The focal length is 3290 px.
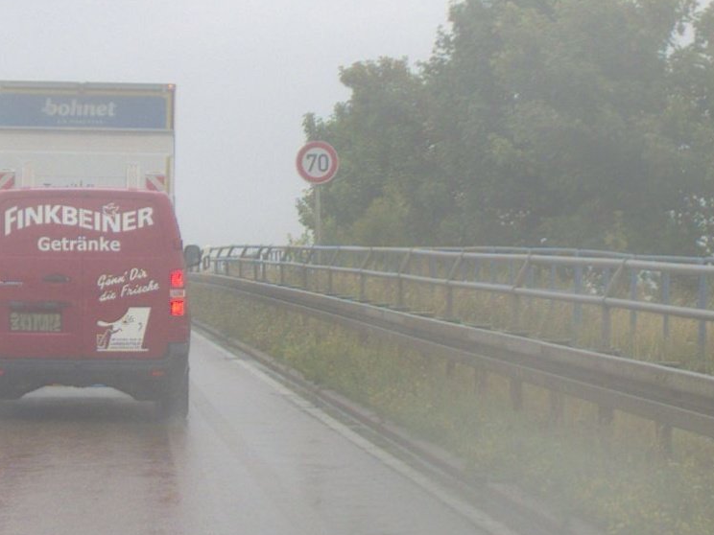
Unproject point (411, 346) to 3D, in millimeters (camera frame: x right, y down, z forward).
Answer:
(553, 811, 33939)

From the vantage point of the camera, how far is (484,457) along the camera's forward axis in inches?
864

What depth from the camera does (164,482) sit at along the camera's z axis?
85.7 ft

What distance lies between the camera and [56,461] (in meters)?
26.0

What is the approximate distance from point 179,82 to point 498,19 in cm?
2131

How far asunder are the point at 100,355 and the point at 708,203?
29.5m

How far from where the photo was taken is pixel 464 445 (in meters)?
23.1

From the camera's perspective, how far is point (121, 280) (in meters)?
26.0

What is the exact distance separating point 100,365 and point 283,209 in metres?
18.1

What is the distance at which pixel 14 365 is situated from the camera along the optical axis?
85.1 ft

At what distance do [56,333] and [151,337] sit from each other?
2.49 feet

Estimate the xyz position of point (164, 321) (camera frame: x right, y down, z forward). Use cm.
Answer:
(-152, 43, 2606)

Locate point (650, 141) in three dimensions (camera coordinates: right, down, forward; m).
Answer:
(4.68, -2.00, 52.96)

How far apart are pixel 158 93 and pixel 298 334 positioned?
5.68 m

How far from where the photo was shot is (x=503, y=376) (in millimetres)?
27828

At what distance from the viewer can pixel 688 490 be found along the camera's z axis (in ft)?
53.5

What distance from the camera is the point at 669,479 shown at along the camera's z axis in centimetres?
1762
